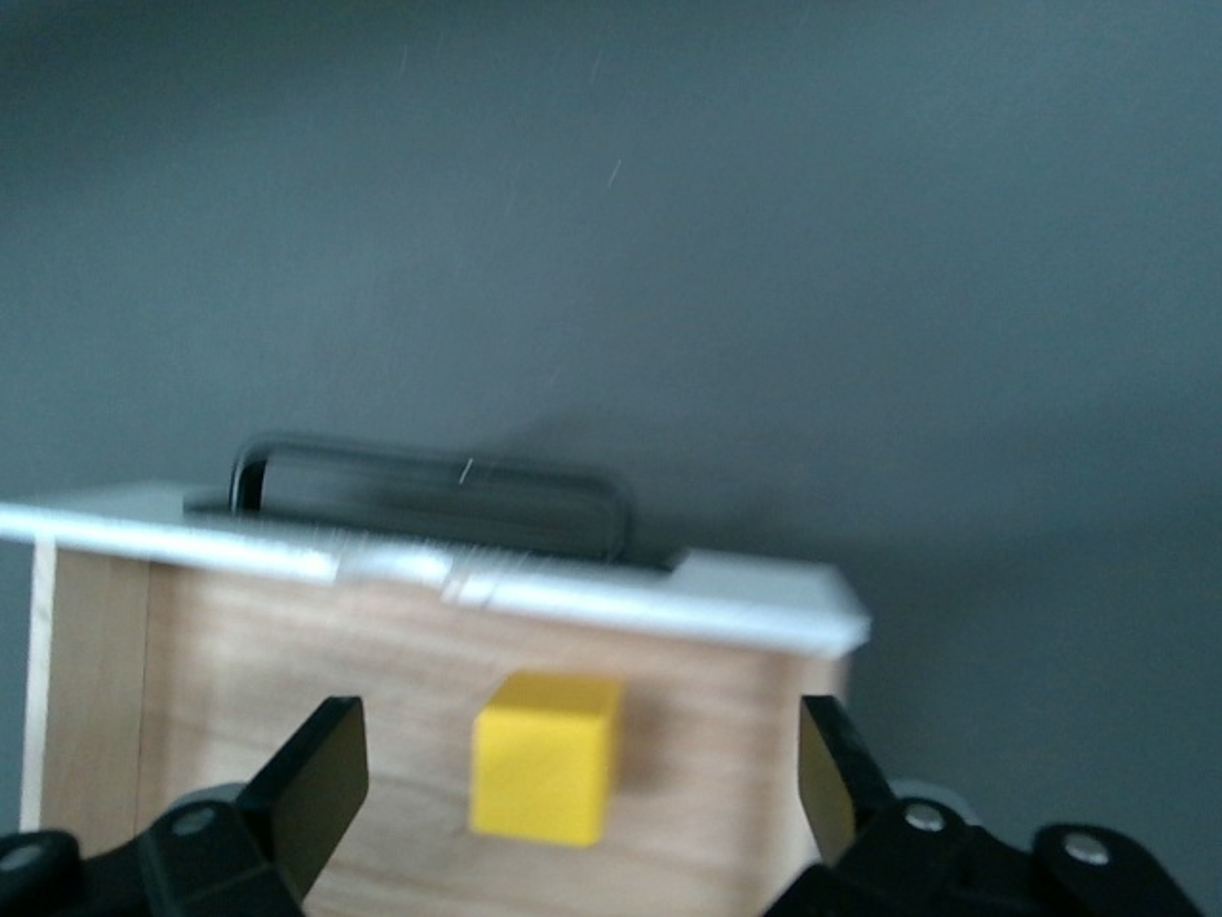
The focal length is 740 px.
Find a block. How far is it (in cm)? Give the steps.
Location: (548, 755)
Opposite edges: (538, 840), (550, 673)
Span in pixels = √((550 - 538)² + (840 - 673)²) = 167 px
True span ≈ 6.4 cm
Distance from the camera = focal length × true span / span in pixels = 740 × 6.4 / 167 = 28.4 cm
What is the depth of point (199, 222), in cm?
42.3
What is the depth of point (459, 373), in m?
0.417
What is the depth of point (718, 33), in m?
0.374
